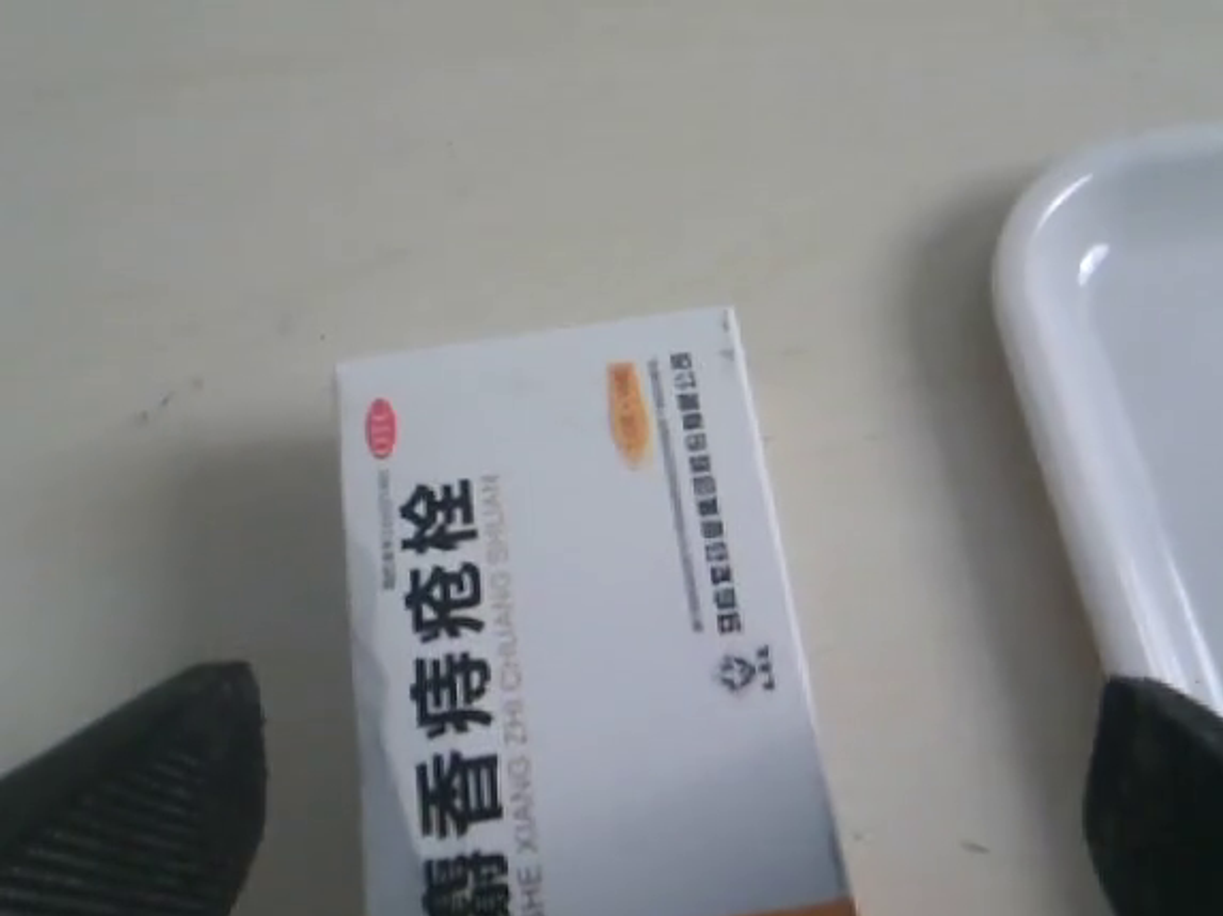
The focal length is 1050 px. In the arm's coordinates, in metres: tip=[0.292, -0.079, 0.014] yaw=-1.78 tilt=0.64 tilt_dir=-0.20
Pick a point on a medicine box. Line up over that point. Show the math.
Medicine box: pixel (588, 684)
Going straight down, the gripper lands at: (692, 746)
Error right in the picture ~ -0.013 m
Error up in the picture ~ 0.007 m
Picture right, in the arm's axes = (cos(yaw), sin(yaw)) = (cos(-1.78), sin(-1.78)) = (-0.208, -0.978)
Picture up, in the arm's axes = (-sin(yaw), cos(yaw)) = (0.978, -0.208)
Move = error right * picture right + error up * picture up = -0.013 * (-0.208, -0.978) + 0.007 * (0.978, -0.208) = (0.010, 0.011) m
New position = tip + move = (0.292, -0.079) + (0.010, 0.011) = (0.302, -0.068) m
Length of the move = sqrt(0.010**2 + 0.011**2) = 0.015 m
Lined up to begin with (within 0.02 m)? 0.015 < 0.02, so yes
